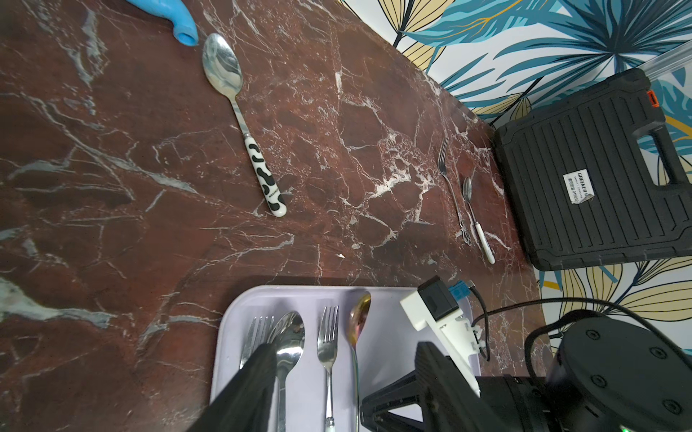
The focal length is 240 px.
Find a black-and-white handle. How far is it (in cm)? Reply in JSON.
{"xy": [272, 194], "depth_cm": 24.4}
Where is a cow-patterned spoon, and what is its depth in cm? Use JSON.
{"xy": [220, 60], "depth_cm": 24.0}
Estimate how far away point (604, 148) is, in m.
0.527
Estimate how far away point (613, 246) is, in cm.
51.7
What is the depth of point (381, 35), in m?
0.504
